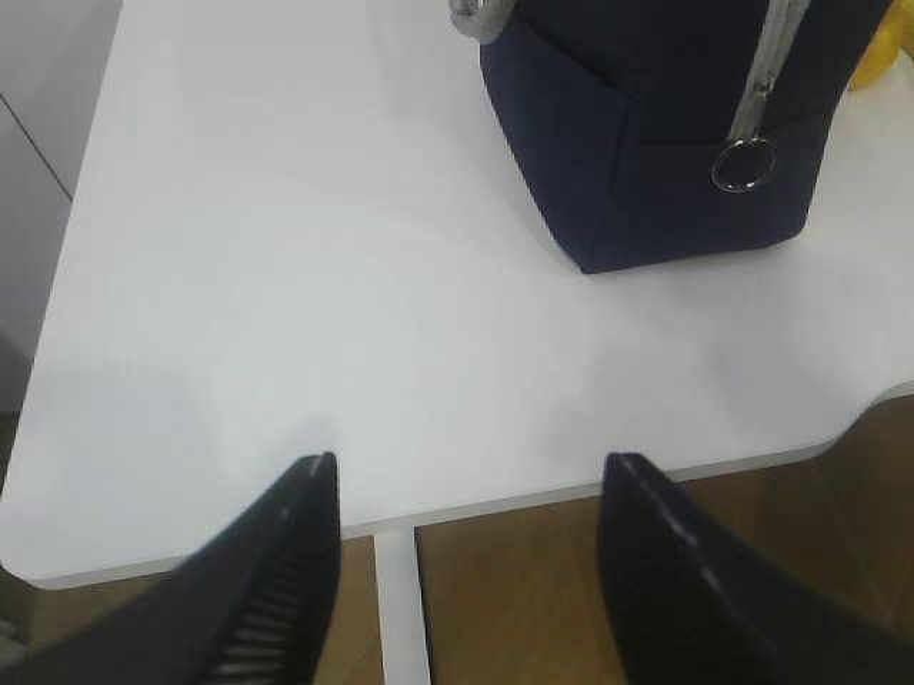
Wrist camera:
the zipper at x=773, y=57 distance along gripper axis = 26.9 cm.
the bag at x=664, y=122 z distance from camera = 36.8 cm.
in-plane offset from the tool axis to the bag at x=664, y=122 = Right: 10.4 cm, up: 3.7 cm.
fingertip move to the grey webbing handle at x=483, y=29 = Right: 1.1 cm, up: 8.3 cm, forward: 35.7 cm.
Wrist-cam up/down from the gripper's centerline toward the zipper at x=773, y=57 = Up.
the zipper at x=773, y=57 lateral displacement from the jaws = Right: 15.0 cm.
